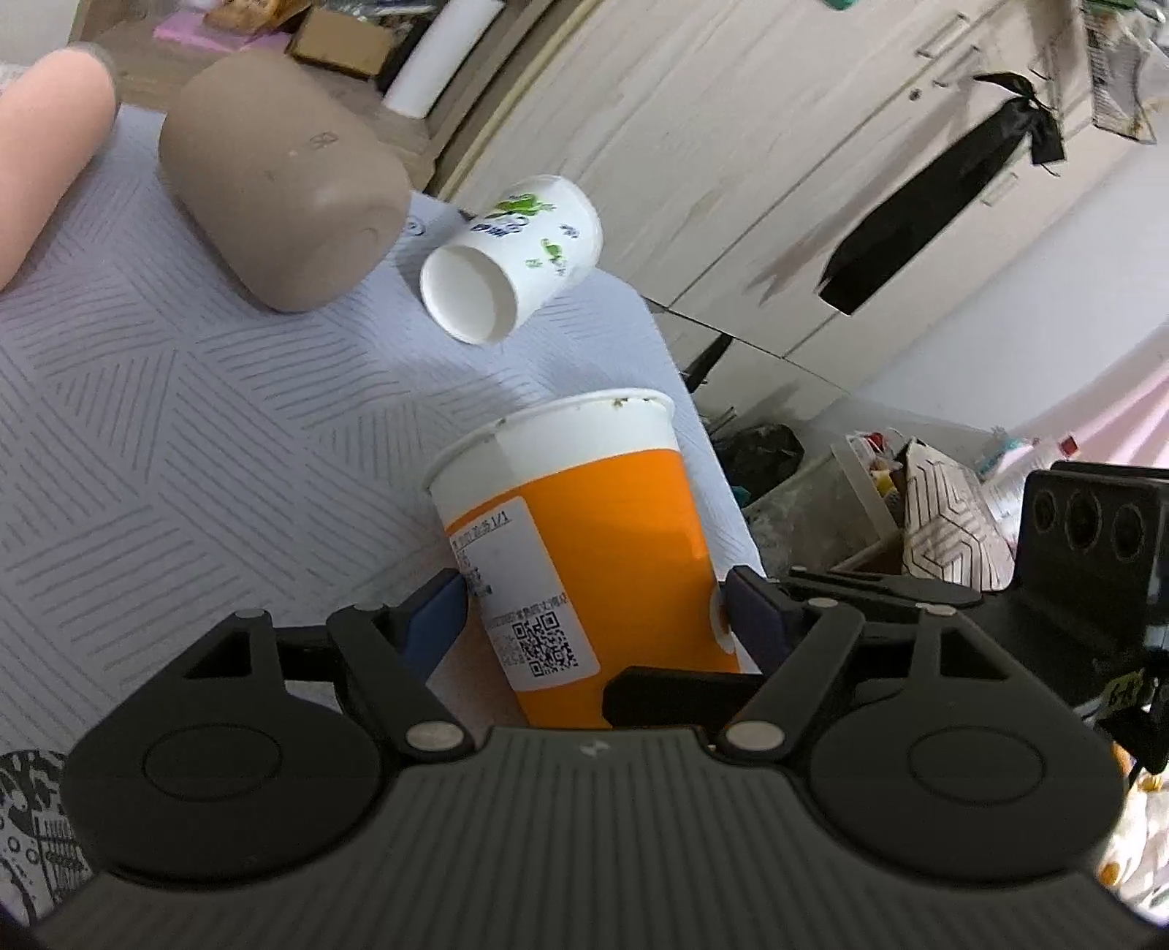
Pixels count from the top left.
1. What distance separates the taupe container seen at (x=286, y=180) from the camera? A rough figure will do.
about 14 centimetres
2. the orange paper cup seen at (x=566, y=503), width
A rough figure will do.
about 6 centimetres
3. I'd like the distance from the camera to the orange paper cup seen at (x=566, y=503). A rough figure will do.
about 13 centimetres
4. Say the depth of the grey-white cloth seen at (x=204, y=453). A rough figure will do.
about 14 centimetres
